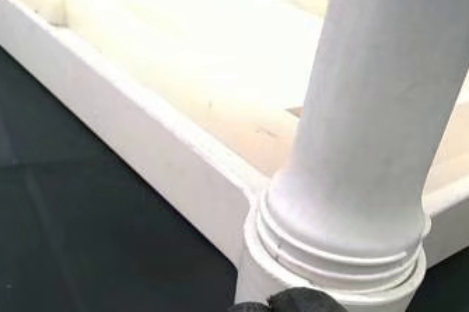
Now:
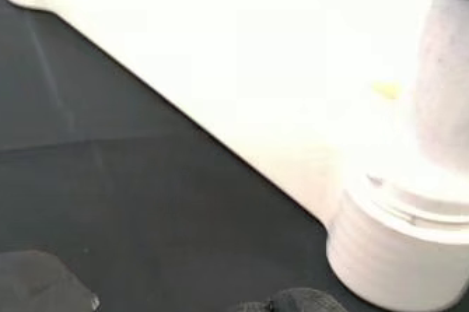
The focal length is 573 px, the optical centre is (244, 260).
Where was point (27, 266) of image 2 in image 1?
out of view
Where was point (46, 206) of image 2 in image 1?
out of view
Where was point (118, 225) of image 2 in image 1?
[46, 258]
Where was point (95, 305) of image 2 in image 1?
out of view
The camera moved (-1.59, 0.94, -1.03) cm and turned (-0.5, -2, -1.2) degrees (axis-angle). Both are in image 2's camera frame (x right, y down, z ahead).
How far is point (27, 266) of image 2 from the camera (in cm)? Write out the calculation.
Match in image 1: out of view, so can't triangulate
Depth by eye ≈ 19.4 cm
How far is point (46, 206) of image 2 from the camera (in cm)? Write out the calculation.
Match in image 1: out of view, so can't triangulate
Depth by eye ≈ 22.1 cm
